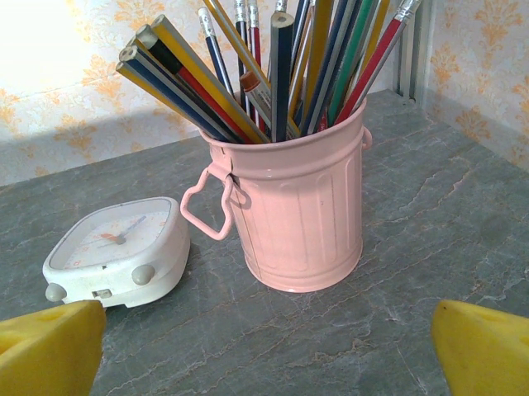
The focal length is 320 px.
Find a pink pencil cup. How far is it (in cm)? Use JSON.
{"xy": [293, 193], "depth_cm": 16.7}
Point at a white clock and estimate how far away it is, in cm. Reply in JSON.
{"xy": [124, 253], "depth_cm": 22.0}
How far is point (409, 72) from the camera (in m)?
0.467
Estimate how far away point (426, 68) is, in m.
0.460
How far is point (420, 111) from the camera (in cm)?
40.0
